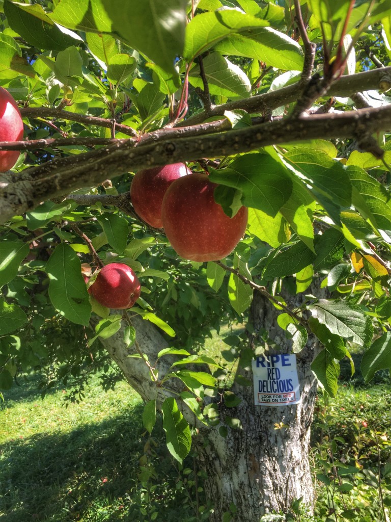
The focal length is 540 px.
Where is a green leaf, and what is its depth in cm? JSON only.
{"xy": [265, 48], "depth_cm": 44.3}
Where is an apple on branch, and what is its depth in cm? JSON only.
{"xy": [200, 220], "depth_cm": 50.4}
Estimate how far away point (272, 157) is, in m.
0.398
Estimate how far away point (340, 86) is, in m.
0.426
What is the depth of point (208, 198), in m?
0.499
